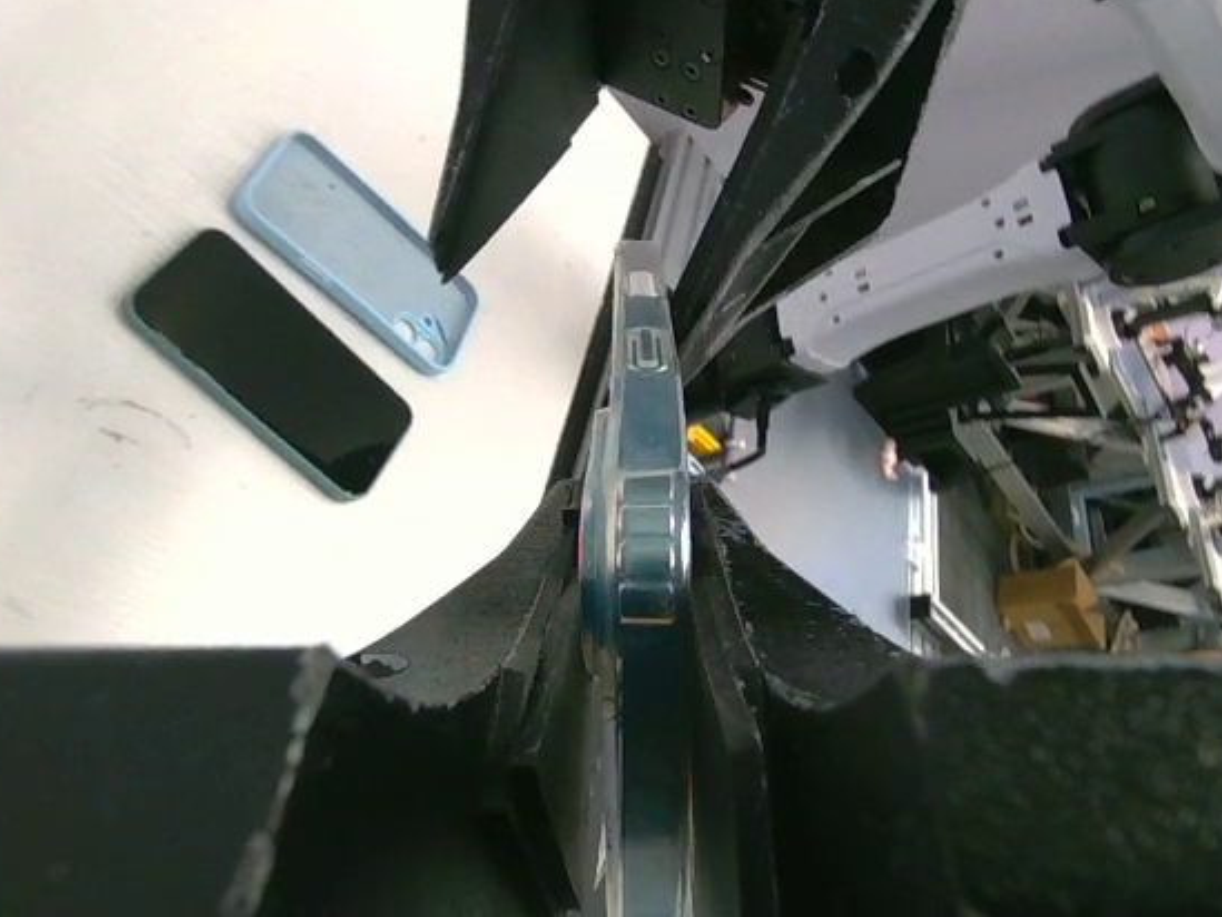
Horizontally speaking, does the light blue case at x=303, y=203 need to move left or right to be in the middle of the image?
right
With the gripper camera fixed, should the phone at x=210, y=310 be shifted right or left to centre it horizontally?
right
